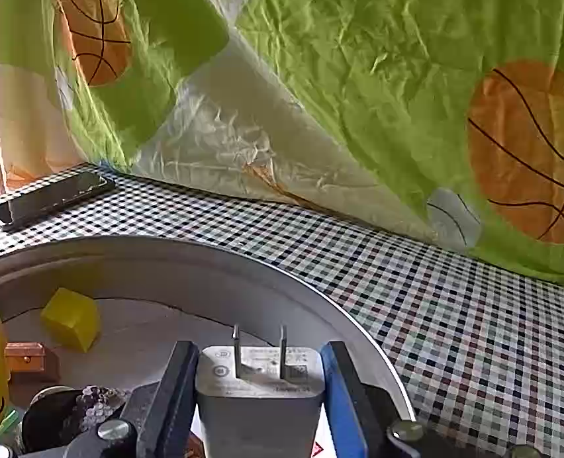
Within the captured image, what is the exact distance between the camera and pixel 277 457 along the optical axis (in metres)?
0.101

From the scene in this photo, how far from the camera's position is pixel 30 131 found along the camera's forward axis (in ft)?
1.803

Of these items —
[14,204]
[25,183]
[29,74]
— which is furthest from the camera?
[25,183]

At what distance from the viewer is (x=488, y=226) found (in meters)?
0.362

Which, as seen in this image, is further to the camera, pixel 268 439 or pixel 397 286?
pixel 397 286

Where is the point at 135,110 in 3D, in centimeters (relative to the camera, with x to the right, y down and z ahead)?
(-17.4, -14.4, 45.4)

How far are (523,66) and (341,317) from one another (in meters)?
0.263

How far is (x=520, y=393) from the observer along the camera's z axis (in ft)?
0.765

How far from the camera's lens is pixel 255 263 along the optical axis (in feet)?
0.761

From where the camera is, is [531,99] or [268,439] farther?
[531,99]

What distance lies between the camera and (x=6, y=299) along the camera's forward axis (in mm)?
220

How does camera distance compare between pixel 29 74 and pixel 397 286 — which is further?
pixel 29 74

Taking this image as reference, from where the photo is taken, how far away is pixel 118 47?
0.429 meters

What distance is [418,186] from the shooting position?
0.381m

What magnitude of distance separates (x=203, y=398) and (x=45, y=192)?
454mm

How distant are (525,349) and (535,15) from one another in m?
0.272

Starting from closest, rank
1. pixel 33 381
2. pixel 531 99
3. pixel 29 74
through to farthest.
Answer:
pixel 33 381
pixel 531 99
pixel 29 74

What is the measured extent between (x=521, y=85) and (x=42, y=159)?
0.664 meters

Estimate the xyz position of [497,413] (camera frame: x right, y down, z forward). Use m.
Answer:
(0.143, 0.117, 0.219)

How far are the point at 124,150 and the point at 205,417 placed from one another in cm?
43.7

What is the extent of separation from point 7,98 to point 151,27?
298mm

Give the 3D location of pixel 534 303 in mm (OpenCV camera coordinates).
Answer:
(240, 67, 328)

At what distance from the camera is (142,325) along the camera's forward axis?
25.9cm
